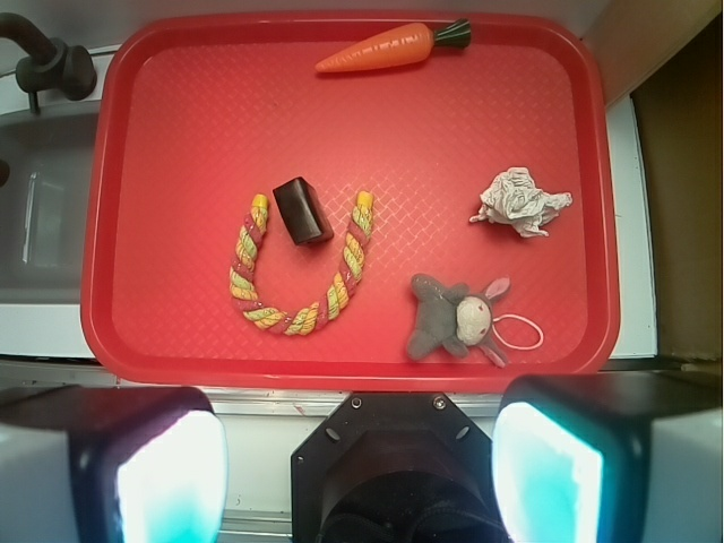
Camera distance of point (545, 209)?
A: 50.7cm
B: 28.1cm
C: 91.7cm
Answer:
B
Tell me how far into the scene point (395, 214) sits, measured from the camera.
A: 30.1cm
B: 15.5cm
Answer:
A
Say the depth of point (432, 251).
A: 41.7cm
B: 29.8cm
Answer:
B
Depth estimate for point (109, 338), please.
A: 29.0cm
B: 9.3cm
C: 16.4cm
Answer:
A
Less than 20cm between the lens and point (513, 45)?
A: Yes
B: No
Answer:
B
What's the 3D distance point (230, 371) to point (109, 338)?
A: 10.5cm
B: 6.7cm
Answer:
A
